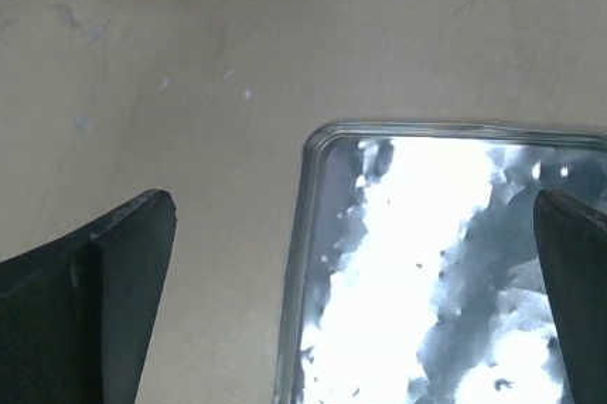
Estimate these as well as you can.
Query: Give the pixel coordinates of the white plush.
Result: not visible
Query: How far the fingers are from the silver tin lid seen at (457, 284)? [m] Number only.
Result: 0.196
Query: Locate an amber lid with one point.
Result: not in frame
